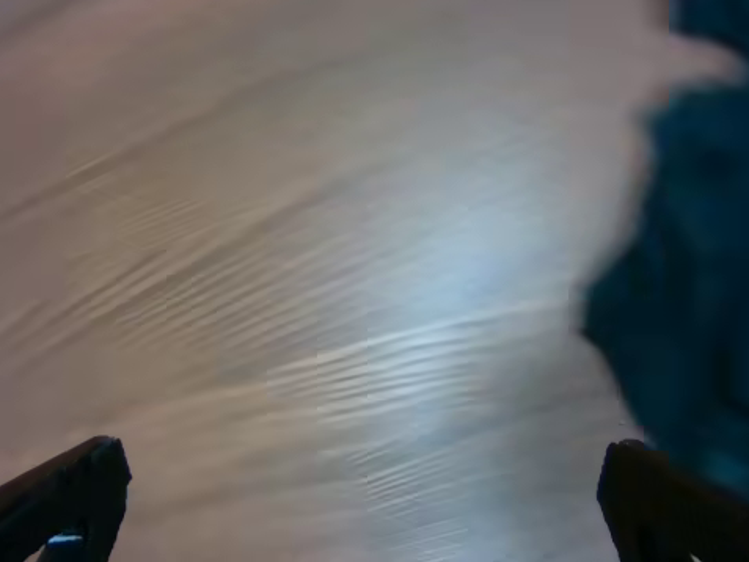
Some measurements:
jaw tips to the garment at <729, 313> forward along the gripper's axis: 20 cm
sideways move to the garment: right 22 cm
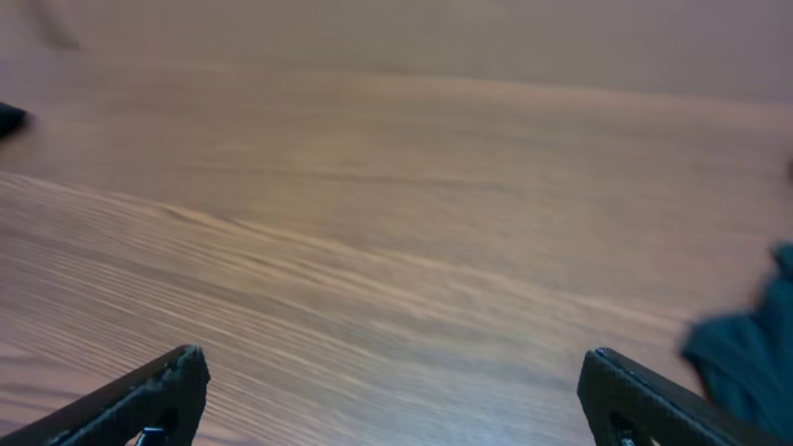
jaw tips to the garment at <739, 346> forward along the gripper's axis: 12 cm
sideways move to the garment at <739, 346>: right 21 cm
